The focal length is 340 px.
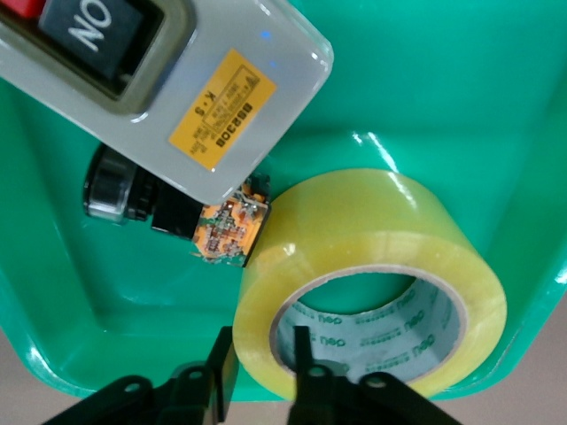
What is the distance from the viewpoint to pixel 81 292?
18.6 cm

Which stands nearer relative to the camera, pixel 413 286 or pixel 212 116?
pixel 212 116

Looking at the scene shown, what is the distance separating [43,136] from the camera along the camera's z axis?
0.141m

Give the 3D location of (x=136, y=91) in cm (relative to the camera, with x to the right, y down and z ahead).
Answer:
(-3.7, -3.1, 8.4)

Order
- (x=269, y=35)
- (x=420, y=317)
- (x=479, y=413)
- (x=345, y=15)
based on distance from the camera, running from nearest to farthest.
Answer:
1. (x=269, y=35)
2. (x=345, y=15)
3. (x=420, y=317)
4. (x=479, y=413)

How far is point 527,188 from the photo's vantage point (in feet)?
0.493

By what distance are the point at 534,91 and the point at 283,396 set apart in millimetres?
168

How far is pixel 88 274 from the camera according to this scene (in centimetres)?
18.3

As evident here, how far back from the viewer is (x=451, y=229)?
0.421ft

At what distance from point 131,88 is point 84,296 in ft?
0.490

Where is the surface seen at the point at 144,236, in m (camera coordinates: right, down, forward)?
(-0.071, 0.010, 0.171)

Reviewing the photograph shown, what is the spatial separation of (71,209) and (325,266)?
0.409ft

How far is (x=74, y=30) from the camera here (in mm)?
76

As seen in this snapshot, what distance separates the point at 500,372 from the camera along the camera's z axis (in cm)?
18.7

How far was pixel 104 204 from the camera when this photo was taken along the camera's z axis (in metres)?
0.121

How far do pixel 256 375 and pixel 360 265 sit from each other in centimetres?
7.3

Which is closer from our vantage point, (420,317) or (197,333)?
(420,317)
